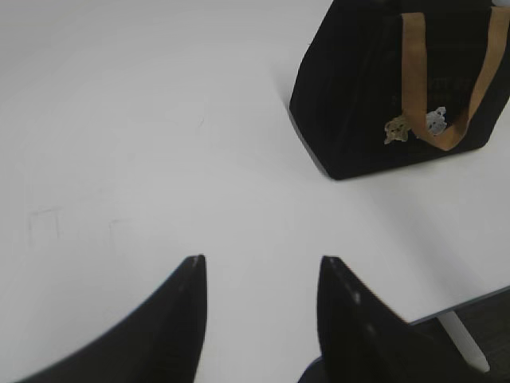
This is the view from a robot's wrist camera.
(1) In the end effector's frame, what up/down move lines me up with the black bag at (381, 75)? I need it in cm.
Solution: 3.9 cm up
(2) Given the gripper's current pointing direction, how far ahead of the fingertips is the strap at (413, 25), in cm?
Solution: 24.0 cm
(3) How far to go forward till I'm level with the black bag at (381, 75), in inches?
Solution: 9.8 in
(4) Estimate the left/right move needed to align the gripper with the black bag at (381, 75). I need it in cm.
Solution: 10.4 cm to the right
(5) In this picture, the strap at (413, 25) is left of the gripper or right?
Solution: right
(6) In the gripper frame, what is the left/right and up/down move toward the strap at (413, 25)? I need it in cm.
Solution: 12.1 cm to the right and 7.8 cm up
